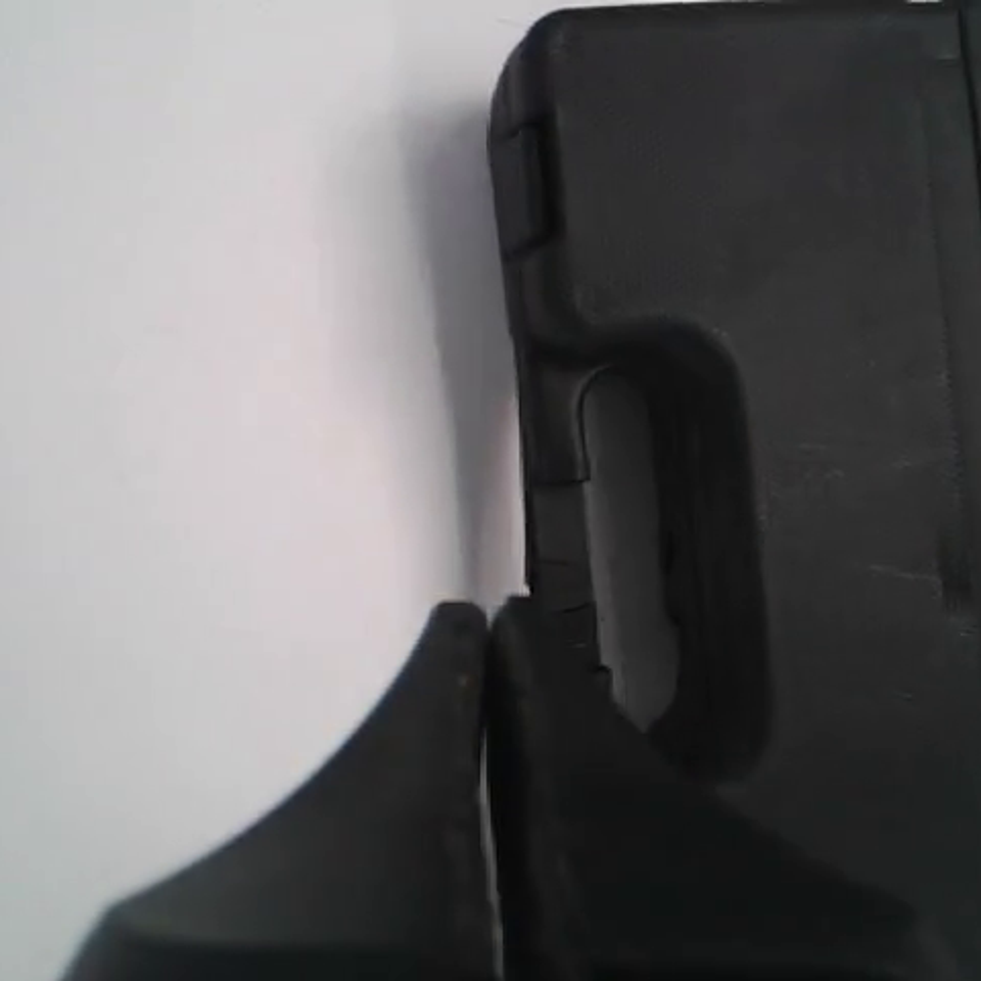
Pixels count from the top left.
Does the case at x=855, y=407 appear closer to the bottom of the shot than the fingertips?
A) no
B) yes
A)
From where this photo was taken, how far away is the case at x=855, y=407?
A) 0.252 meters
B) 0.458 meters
A)
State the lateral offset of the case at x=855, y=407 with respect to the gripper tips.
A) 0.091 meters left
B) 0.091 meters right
B)
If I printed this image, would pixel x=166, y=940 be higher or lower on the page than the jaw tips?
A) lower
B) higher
A)
